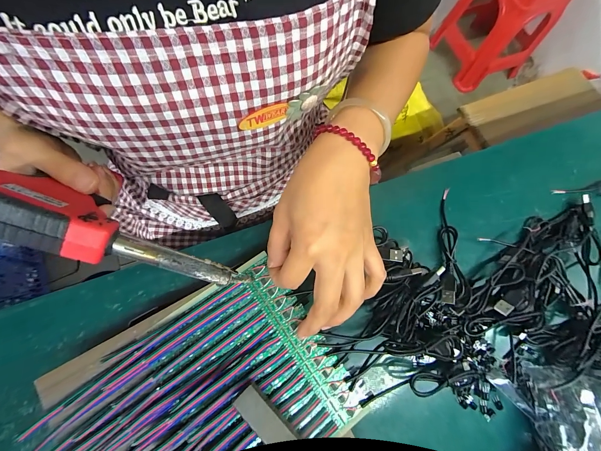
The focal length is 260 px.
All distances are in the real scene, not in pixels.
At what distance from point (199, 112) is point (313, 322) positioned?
0.578 ft

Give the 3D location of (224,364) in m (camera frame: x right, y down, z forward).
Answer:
(-0.064, 0.117, 0.224)

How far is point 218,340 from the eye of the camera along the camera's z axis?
22.9cm

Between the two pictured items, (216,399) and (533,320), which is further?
(533,320)

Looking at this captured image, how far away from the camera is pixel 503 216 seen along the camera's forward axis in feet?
1.038

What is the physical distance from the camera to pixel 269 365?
9.00 inches

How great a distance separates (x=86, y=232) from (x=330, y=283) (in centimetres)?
16.6

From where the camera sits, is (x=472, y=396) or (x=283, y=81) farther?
(x=472, y=396)

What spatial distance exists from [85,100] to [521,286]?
1.315ft

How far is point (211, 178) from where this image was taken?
0.293 meters

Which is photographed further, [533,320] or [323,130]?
[533,320]

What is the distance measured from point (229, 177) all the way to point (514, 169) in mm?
348

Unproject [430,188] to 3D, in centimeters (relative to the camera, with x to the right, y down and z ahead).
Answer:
(15.4, -4.4, 31.2)

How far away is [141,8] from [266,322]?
23.5cm

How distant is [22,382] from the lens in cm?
23.8

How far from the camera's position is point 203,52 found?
160 mm

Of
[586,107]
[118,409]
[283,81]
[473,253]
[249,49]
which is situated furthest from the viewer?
[586,107]

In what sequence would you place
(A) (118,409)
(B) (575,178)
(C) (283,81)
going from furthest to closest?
1. (B) (575,178)
2. (A) (118,409)
3. (C) (283,81)

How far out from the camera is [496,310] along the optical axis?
0.267m

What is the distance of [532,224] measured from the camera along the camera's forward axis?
30.9cm

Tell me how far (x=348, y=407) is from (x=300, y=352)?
59 mm

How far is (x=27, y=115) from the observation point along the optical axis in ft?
0.597

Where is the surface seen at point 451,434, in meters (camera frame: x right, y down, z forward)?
(0.146, 0.202, 0.255)
